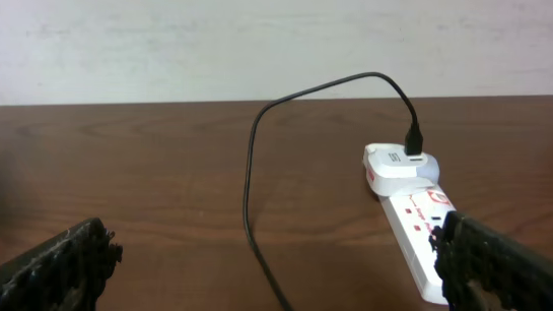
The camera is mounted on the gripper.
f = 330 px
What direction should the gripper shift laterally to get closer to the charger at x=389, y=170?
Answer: right
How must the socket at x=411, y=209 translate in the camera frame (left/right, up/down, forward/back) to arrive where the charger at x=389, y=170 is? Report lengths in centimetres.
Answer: left: 1.7, then up: 3.7, then forward: 1.3
